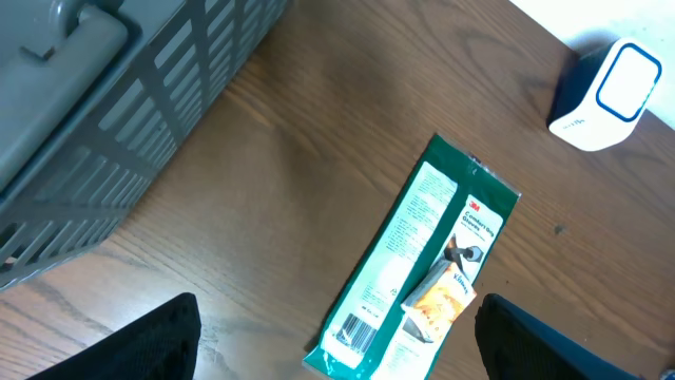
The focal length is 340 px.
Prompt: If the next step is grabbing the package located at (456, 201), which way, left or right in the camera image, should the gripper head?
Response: right

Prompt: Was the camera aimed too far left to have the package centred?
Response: yes

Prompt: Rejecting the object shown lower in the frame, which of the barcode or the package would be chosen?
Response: the package

